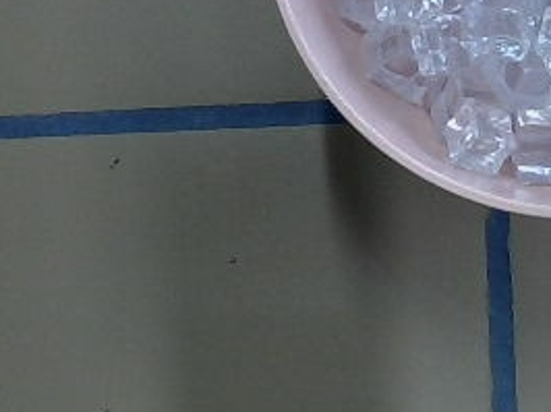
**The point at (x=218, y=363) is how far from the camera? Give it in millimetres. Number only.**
407

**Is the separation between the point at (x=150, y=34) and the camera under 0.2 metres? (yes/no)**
No

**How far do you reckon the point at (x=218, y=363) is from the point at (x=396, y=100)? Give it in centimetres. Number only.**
14.1

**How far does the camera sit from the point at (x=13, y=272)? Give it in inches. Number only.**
16.8

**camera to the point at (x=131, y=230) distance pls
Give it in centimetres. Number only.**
41.6

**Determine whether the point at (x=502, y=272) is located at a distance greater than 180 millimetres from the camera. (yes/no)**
Yes

